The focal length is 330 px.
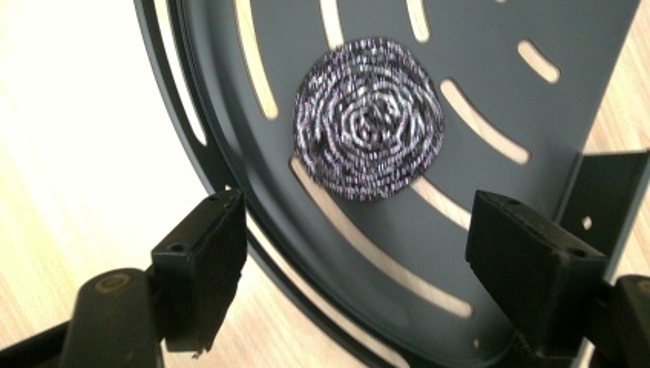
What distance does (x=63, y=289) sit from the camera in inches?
6.65

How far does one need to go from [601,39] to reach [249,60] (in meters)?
0.170

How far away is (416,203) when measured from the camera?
166mm

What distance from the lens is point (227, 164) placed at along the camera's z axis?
0.528 ft

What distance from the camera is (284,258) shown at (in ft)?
0.548

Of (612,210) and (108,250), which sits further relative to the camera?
(108,250)

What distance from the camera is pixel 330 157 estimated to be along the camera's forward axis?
5.06 inches

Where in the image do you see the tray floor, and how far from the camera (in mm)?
(491, 75), 161 mm

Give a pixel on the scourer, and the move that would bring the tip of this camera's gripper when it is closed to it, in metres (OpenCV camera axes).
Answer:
(368, 118), offset (0.008, -0.031, 0.012)

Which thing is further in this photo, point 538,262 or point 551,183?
point 551,183

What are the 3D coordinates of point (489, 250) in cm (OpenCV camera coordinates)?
(4.4, 1.8, 8.8)

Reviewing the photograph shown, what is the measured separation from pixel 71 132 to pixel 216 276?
141mm

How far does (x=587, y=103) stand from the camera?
0.163m

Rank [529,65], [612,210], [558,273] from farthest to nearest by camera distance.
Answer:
[529,65]
[612,210]
[558,273]

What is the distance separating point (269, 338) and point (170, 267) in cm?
12.3

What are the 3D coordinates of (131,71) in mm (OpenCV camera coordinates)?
(-94, -54, 160)

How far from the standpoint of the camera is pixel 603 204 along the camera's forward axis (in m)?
0.145

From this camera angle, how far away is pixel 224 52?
158 mm

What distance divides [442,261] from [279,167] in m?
0.094
